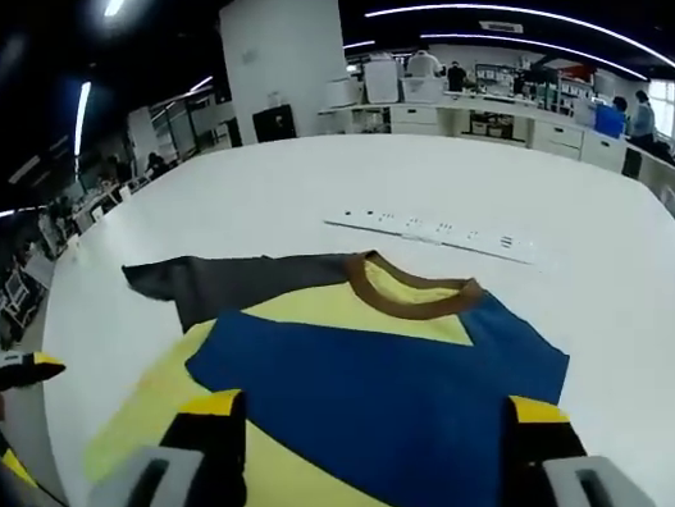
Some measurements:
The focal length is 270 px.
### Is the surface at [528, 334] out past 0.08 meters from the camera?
Yes

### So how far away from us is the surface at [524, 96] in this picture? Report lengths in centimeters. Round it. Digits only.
374

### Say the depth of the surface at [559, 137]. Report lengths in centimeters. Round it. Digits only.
132

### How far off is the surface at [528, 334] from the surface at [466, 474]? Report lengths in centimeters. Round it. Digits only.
13

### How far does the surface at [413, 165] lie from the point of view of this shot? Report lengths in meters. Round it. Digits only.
0.57

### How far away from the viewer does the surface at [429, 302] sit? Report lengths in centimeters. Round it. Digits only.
23

